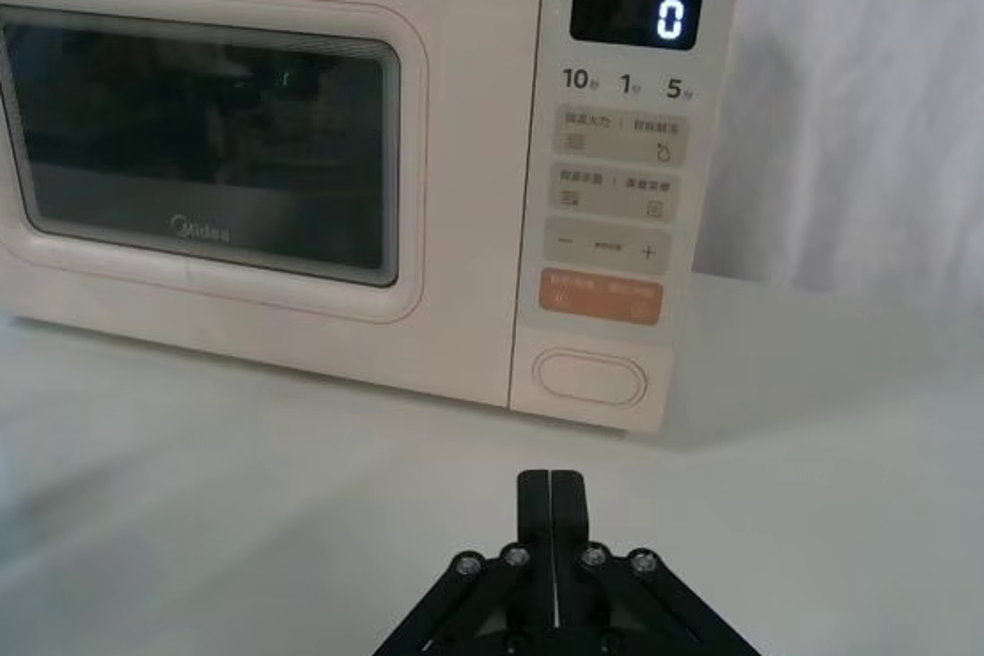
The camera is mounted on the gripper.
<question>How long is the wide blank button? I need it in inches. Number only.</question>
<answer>2.3</answer>
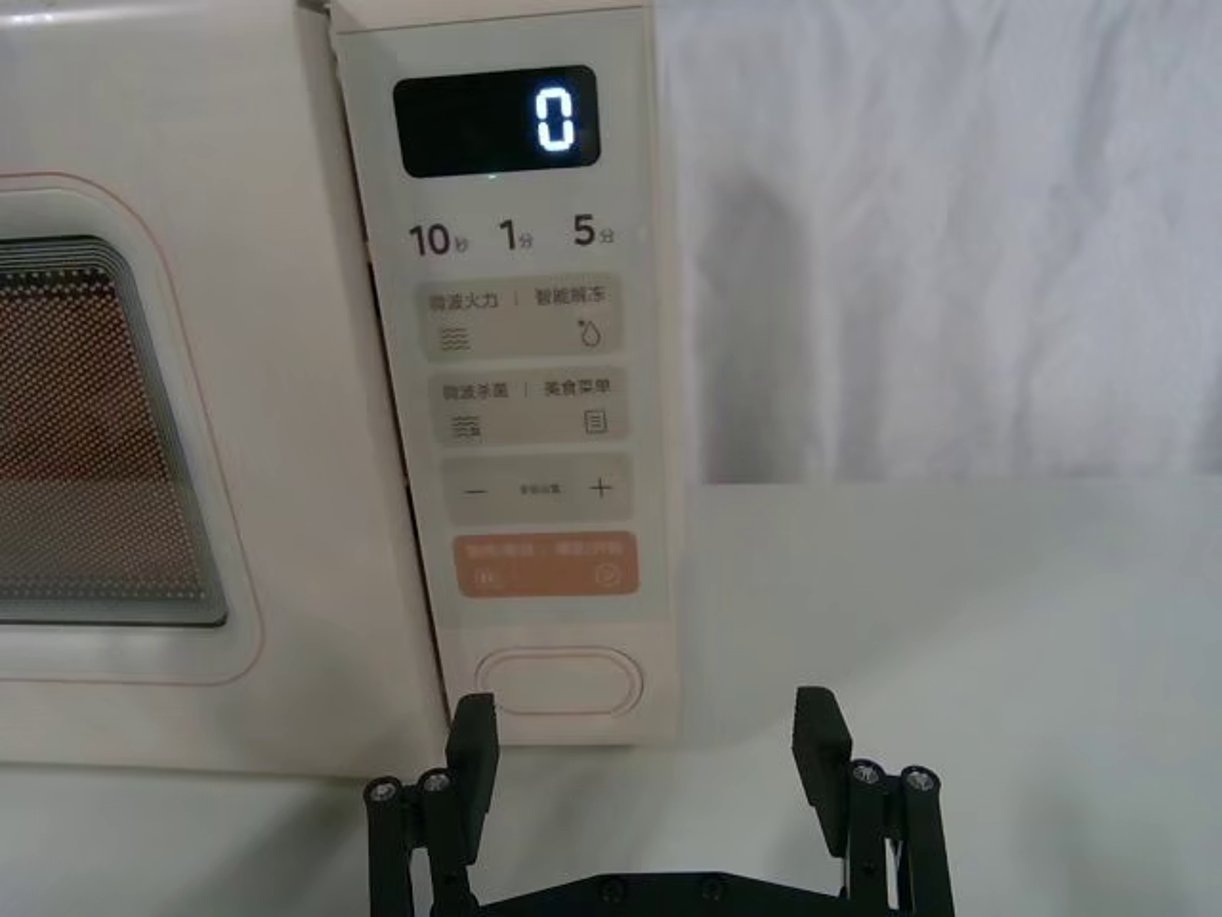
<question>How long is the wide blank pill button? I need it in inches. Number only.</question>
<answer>2.3</answer>
